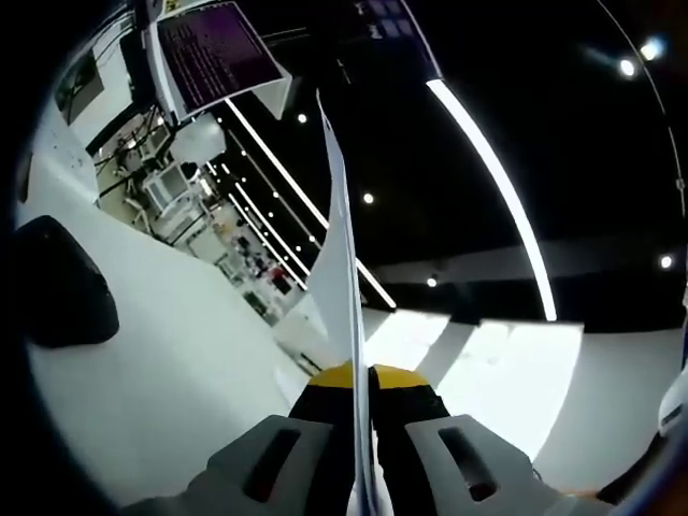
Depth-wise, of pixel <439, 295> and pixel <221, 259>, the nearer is pixel <439, 295>.
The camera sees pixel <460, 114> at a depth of 4 feet.
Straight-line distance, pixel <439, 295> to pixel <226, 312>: 13 feet.
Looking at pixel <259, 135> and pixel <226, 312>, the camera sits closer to pixel <226, 312>.
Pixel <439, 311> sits 14 feet from the camera.
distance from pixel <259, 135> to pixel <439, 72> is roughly 15 feet
